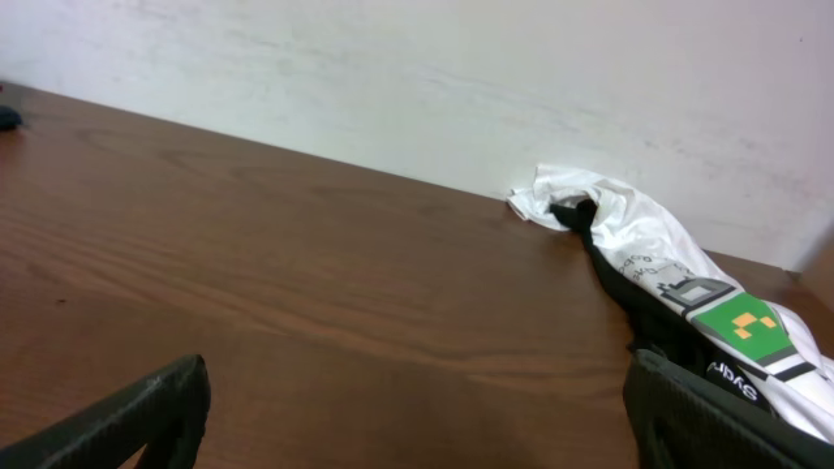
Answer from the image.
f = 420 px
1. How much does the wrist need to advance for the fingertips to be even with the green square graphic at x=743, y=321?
19.5 cm along the approach axis.
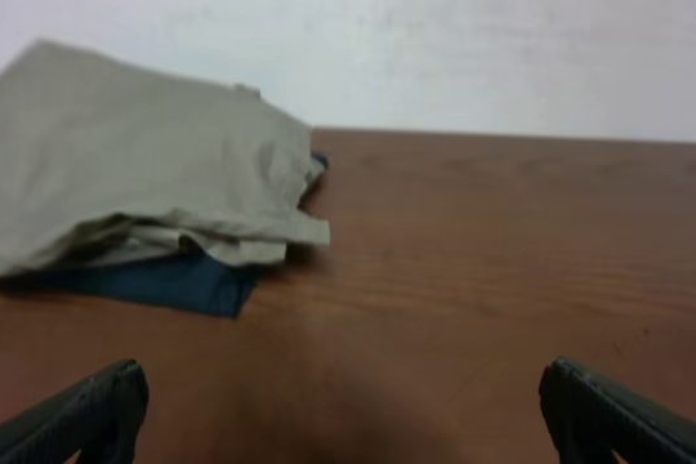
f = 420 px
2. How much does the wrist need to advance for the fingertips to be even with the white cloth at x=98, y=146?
24.5 cm along the approach axis.
